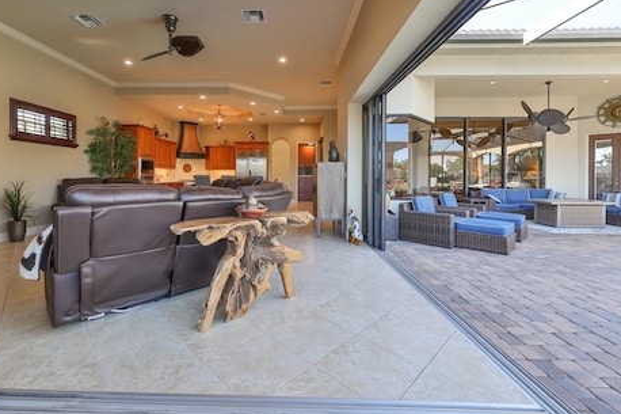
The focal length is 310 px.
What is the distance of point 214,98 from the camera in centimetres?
708

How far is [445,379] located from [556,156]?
9.66m

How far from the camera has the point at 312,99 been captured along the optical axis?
836 centimetres

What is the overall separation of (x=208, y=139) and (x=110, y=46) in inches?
246

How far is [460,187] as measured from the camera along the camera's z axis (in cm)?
906

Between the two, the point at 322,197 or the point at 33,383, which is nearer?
the point at 33,383

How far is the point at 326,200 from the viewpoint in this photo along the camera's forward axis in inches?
212

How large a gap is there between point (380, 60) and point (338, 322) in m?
2.56

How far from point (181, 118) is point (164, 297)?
8.27m

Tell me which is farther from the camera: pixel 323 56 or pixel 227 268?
pixel 323 56

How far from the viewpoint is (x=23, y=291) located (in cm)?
270

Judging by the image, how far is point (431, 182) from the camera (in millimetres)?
9000

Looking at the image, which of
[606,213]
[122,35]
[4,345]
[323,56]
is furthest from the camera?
[606,213]

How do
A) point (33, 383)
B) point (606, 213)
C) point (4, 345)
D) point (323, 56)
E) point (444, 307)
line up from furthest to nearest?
point (606, 213)
point (323, 56)
point (444, 307)
point (4, 345)
point (33, 383)

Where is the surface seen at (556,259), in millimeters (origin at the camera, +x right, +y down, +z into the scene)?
(3284, 668, 4566)

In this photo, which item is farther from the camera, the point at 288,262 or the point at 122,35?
the point at 122,35

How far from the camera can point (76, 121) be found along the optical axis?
5472mm

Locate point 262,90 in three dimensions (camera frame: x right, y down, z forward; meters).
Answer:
(-1.23, -2.91, 7.23)

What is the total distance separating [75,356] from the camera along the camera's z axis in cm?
181

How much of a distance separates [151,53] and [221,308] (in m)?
4.74

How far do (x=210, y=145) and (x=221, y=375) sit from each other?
9.90 metres

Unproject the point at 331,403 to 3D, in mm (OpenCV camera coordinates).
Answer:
(82, 897, 1540)

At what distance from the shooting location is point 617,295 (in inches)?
130
